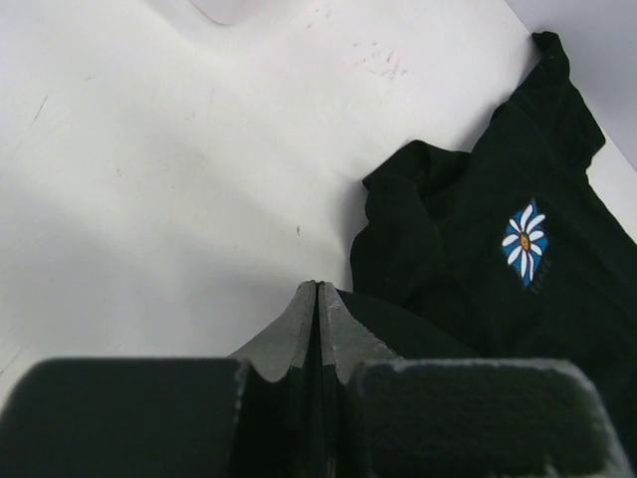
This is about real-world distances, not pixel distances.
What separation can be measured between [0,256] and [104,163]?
0.256 ft

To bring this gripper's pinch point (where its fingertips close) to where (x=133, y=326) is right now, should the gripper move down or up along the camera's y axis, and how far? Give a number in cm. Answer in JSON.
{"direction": "down", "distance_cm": 3.2}

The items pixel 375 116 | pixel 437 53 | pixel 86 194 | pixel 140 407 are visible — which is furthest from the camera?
pixel 437 53

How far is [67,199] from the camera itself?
23.5 cm

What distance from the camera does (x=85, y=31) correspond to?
25.9 cm

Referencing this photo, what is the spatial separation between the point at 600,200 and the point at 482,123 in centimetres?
19.8

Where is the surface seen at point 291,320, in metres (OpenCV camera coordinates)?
(-0.008, 0.020, 0.102)

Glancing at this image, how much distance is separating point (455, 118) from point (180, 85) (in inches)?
10.61

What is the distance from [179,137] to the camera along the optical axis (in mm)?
273

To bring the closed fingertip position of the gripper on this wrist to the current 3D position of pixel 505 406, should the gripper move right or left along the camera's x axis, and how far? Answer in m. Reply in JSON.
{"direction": "right", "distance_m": 0.017}

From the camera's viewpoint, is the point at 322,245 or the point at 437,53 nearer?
the point at 322,245

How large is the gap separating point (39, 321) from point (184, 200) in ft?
0.360

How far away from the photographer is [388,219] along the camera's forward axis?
28.8 cm

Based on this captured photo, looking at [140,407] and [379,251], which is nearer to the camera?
[140,407]

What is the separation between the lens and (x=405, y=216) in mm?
287

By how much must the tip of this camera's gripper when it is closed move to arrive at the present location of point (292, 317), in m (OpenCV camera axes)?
(-0.006, 0.002, -0.044)

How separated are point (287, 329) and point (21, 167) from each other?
0.739ft

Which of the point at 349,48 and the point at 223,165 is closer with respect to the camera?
the point at 223,165

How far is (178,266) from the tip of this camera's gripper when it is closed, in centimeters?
14.1

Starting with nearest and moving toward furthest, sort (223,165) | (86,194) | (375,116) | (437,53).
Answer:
(86,194) < (223,165) < (375,116) < (437,53)

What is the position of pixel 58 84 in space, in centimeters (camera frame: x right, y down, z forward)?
(-16.7, -10.2, 24.6)

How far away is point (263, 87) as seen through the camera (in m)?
0.310

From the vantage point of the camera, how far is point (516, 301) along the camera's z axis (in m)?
0.381

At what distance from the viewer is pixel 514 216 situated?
1.295 feet

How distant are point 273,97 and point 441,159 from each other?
0.159 m

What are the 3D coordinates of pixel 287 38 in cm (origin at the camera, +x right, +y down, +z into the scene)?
(-2.9, -17.5, 32.8)

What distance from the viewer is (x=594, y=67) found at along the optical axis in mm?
490
